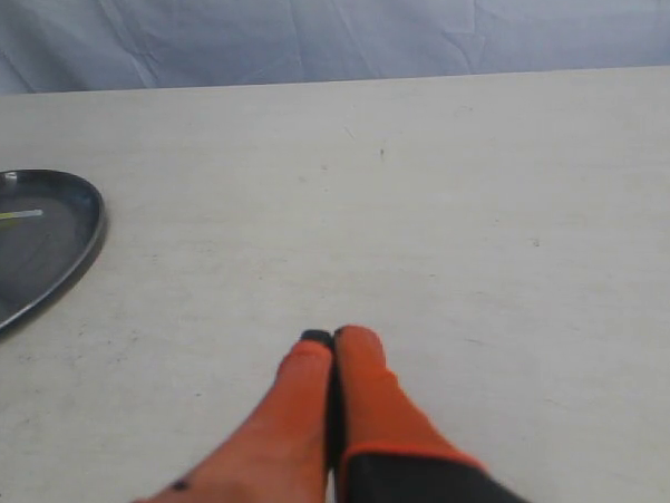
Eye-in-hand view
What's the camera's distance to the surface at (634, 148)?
458 mm
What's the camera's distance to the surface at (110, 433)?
315 mm
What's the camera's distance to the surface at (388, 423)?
80 mm
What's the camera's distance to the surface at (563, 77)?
578 mm
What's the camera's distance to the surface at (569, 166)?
451 mm
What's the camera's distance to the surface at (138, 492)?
287 mm
